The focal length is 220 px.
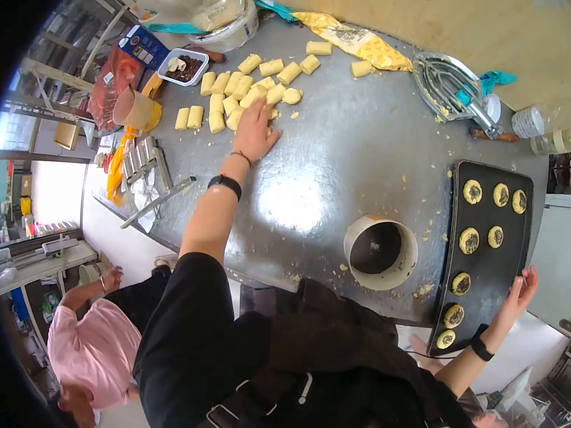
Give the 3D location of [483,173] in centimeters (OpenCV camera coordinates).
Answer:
(55.6, -11.8, 42.9)

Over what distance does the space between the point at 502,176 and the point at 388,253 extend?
462mm

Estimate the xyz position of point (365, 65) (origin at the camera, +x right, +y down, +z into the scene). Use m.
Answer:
(0.195, -0.392, 0.454)

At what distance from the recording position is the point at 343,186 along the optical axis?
51.1cm

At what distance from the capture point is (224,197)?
395 millimetres

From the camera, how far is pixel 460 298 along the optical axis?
46.2cm

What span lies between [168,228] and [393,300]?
674 mm

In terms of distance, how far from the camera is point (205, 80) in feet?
1.669

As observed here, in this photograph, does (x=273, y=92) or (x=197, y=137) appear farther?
(x=197, y=137)

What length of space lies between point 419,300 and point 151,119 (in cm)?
96.1

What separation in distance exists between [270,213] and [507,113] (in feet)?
2.874

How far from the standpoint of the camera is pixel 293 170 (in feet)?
1.721

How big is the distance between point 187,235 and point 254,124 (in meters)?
0.279

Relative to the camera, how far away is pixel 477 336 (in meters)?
0.263

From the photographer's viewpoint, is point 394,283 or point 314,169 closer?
point 394,283

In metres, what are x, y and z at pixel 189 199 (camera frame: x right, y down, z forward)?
(-0.272, -0.040, 0.580)

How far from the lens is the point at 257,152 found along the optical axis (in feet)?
1.550

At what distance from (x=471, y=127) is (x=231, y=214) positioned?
698 mm

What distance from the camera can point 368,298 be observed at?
52.6cm

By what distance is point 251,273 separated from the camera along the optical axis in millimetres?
572

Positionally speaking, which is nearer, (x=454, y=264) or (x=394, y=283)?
(x=394, y=283)
